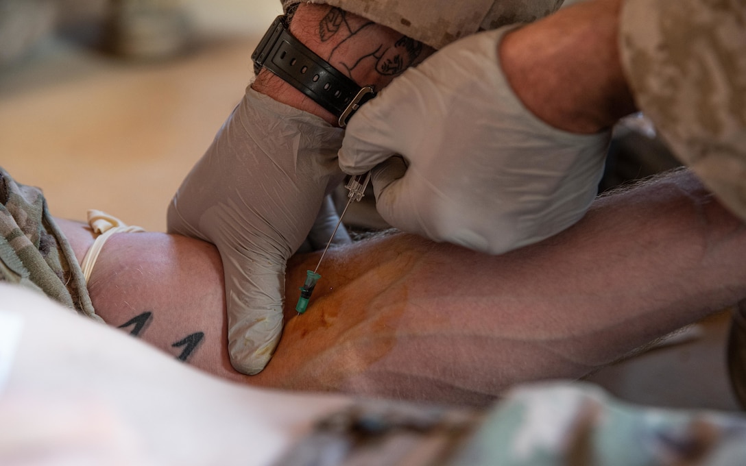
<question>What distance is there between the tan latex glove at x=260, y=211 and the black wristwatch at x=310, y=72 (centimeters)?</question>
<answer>around 8.7 cm</answer>
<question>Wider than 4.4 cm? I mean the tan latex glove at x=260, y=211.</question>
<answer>yes</answer>
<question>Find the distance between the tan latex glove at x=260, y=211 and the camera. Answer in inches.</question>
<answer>around 17.6 in</answer>
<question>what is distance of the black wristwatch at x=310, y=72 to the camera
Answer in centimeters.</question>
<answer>around 43.2 cm</answer>
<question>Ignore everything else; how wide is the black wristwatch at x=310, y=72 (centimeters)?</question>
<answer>around 2.2 cm</answer>
